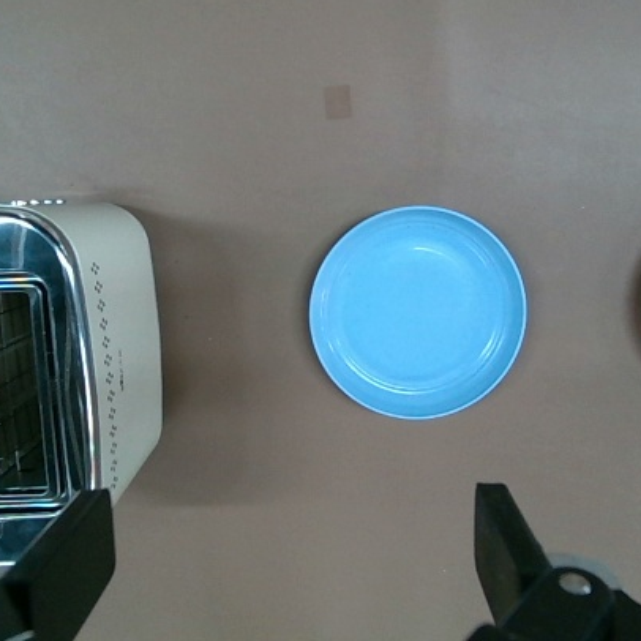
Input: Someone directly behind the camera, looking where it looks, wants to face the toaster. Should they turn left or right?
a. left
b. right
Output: a
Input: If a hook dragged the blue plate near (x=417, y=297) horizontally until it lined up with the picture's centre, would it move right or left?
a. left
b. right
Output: a
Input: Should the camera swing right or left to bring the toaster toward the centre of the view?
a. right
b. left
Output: b
